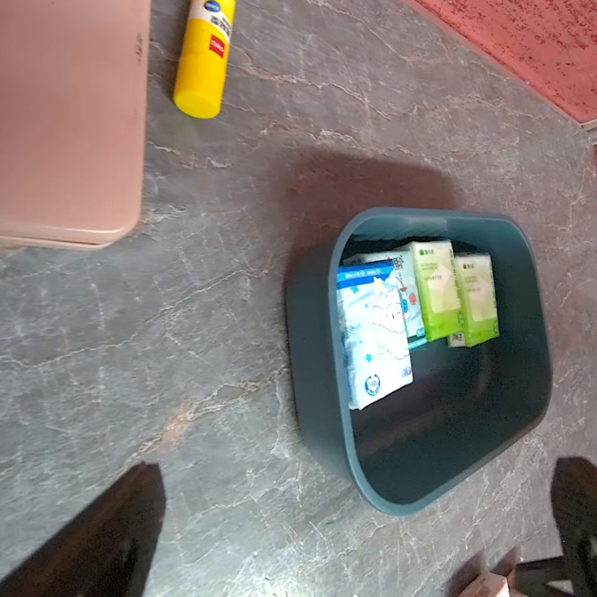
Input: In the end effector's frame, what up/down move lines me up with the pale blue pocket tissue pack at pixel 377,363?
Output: 7.1 cm down
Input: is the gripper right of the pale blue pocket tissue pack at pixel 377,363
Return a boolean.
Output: false
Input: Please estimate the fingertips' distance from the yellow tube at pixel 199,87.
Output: 21.0 cm
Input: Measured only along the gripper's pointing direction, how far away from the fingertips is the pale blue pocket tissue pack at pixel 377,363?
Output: 11.7 cm
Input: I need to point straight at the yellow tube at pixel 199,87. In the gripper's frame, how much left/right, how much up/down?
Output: 8.9 cm left, 6.0 cm up
